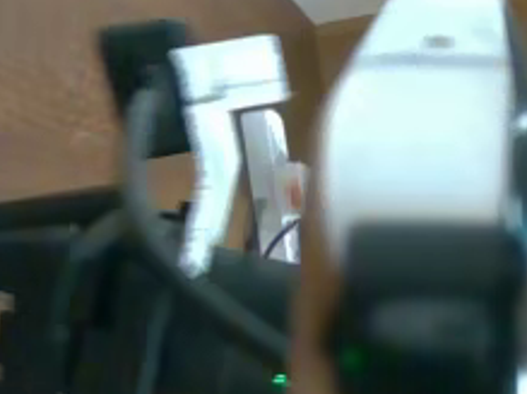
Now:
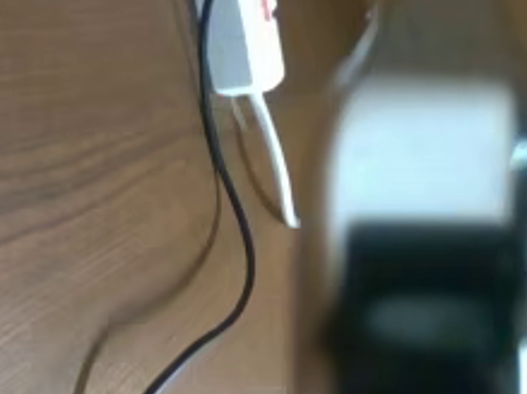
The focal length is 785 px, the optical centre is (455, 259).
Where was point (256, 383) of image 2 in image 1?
out of view
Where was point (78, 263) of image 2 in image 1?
out of view
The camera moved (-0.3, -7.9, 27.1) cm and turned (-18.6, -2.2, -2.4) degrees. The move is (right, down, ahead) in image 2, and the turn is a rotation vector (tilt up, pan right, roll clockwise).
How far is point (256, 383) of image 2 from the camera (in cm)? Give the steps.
Same point in image 1: out of view, so can't triangulate
Depth ≈ 45.5 cm
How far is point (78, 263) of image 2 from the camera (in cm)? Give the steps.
Same point in image 1: out of view, so can't triangulate
Depth ≈ 29.9 cm
